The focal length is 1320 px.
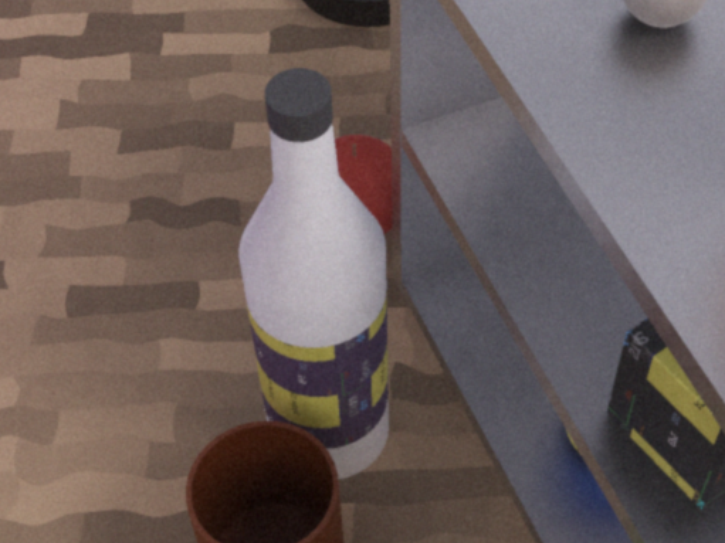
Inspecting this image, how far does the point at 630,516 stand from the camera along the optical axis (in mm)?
614

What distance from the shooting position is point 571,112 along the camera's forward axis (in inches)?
22.28

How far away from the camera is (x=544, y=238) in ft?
2.340

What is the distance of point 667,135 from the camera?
0.557 metres

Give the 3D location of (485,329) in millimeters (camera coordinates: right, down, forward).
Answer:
(80, 38, 858)

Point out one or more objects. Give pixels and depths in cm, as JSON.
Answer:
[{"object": "bottle", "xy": [317, 284], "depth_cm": 65.5}, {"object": "mug", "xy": [266, 512], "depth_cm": 79.5}]

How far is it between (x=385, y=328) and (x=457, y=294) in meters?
0.156

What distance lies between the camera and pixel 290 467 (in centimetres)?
75.8

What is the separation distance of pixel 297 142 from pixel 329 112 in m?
0.020

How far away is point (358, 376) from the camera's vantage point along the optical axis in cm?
72.7

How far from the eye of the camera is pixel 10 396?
0.854 m

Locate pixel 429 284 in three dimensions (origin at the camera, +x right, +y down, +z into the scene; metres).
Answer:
(0.045, 0.009, 0.880)

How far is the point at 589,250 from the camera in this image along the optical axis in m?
0.708
